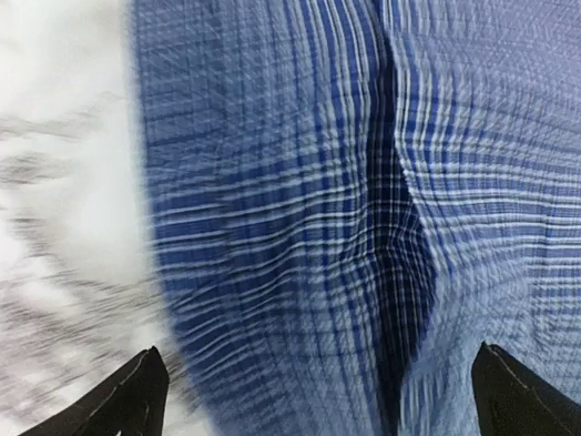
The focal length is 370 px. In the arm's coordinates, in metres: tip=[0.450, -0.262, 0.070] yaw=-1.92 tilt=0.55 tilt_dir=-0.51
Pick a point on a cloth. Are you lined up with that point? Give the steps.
Cloth: pixel (404, 103)
Where the gripper would land: (307, 326)
Error right in the picture ≈ 0.042 m
Error up in the picture ≈ 0.091 m
Picture right, in the arm's axes = (cos(yaw), sin(yaw)) = (cos(-1.92), sin(-1.92)) = (-0.342, -0.940)
Picture up, in the arm's axes = (-sin(yaw), cos(yaw)) = (0.940, -0.342)
Move = error right × picture right + error up × picture up = 0.042 × (-0.342, -0.940) + 0.091 × (0.940, -0.342) = (0.071, -0.071) m
Target = tip + move = (0.450, -0.262) + (0.071, -0.071) = (0.521, -0.333) m
Distance to move = √(0.071² + (-0.071)²) = 0.100 m
Lined up (within 0.02 m)? 0.100 ≥ 0.02, so no
